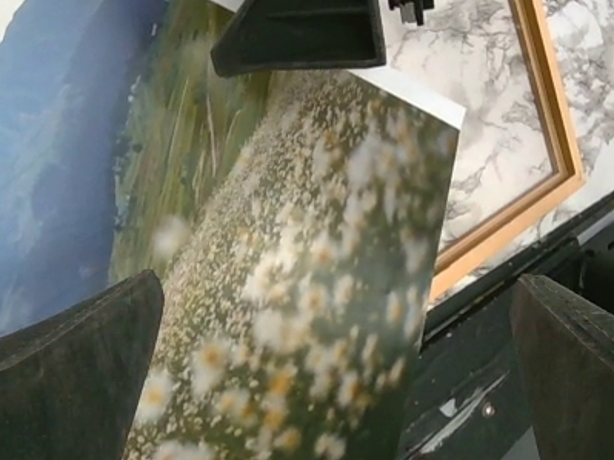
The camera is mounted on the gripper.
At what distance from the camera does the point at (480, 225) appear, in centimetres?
47.3 cm.
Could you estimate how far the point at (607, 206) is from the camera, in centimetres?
60.5 cm.
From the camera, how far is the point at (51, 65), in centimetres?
28.2 cm.
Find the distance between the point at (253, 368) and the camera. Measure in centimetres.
33.4 cm.
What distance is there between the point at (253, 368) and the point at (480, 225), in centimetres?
23.2 cm.
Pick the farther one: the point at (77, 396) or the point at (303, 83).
The point at (303, 83).
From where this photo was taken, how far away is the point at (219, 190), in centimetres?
32.2 cm.
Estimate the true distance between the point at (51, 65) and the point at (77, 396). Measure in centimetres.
21.5 cm.
